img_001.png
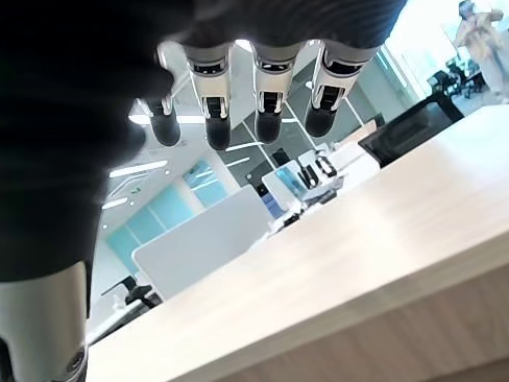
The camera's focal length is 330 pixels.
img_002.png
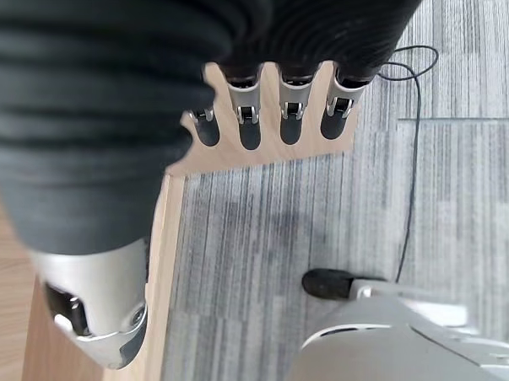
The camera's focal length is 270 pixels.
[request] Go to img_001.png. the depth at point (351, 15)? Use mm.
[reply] 87 millimetres
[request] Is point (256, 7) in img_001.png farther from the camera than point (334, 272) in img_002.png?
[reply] no
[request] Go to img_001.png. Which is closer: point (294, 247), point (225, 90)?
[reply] point (225, 90)
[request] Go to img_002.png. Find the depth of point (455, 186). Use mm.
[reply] 574 millimetres
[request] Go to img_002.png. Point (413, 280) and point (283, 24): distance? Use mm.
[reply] 624 millimetres
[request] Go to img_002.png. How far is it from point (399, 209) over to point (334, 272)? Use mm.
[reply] 193 millimetres
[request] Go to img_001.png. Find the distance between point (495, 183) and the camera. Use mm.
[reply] 259 millimetres
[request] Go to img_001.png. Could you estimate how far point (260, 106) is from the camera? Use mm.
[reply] 177 millimetres
